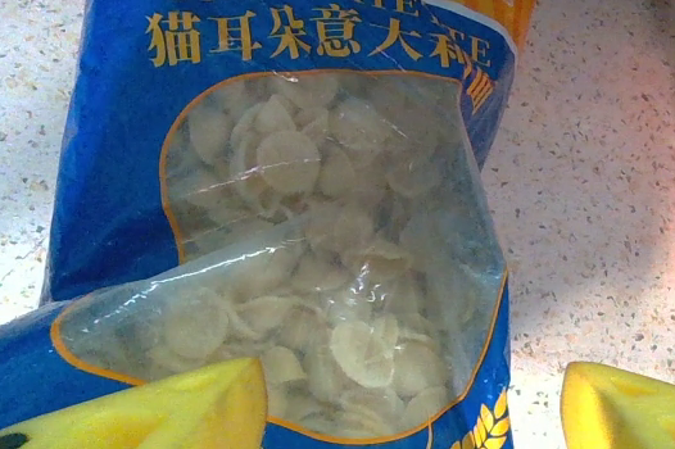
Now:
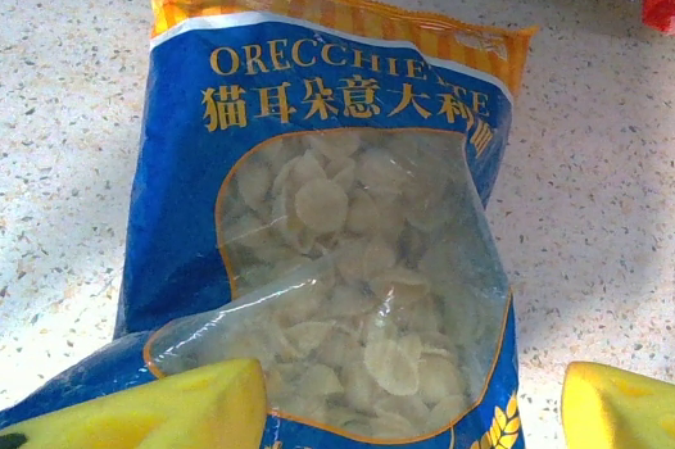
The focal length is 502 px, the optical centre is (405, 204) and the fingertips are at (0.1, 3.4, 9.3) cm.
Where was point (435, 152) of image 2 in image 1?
[425, 102]
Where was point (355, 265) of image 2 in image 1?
[326, 233]
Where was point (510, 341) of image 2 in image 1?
[502, 330]
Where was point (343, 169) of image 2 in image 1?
[315, 120]
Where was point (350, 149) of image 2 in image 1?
[326, 98]
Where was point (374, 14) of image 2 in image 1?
out of view
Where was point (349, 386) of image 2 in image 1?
[312, 375]
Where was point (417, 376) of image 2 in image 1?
[392, 365]
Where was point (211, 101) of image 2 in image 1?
[158, 30]
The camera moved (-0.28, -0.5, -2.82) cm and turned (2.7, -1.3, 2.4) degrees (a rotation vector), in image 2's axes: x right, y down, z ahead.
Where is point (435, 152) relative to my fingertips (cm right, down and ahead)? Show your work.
Match in image 1: (425, 102)
Lens distortion: small
With the camera's turn undone = (425, 102) rotated by (-2.7, 1.3, -2.4) degrees = (432, 125)
Disparity in y = 125 - 152 = -27 px
Pixels from centre = 125 - 204 = -79 px
Depth = (focal length * move down - pixels from centre * move ahead) / disparity = (502 * (-0.5) - (-79) * (-2.82)) / (-27) = (-251 - 222.78) / (-27) = -473.78 / (-27) = 17.5 cm
Right of the camera = (x - centre x) * depth / focal length = (435 - 405) * 17.5 / 502 = 1.0 cm
Down from the camera = (y - centre y) * depth / focal length = (152 - 204) * 17.5 / 502 = -1.8 cm
From the fingertips = (right, down, depth) - fingertips = (1.0, -1.8, 17.5) - (0.1, 3.4, 9.3) = (0.9, -5.2, 8.2) cm
Between the fingers? no
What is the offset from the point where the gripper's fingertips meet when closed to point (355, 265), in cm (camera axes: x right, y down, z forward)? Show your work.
Match in image 1: (326, 233)
Lens distortion: small
With the camera's turn undone = (326, 233) rotated by (-2.7, 1.3, -2.4) degrees = (339, 260)
Disparity in x = 339 - 355 = -16 px
Pixels from centre = 339 - 405 = -66 px
Depth = (focal length * move right - pixels from centre * move ahead) / disparity = (502 * (-0.28) - (-66) * (-2.82)) / (-16) = (-140.56 - 186.12) / (-16) = -326.68 / (-16) = 20.4 cm
Right of the camera = (x - centre x) * depth / focal length = (355 - 405) * 20.4 / 502 = -2.0 cm
Down from the camera = (y - centre y) * depth / focal length = (265 - 204) * 20.4 / 502 = 2.5 cm
From the fingertips = (right, down, depth) - fingertips = (-2.0, 2.5, 20.4) - (0.1, 3.4, 9.3) = (-2.1, -0.9, 11.1) cm
Between the fingers? no
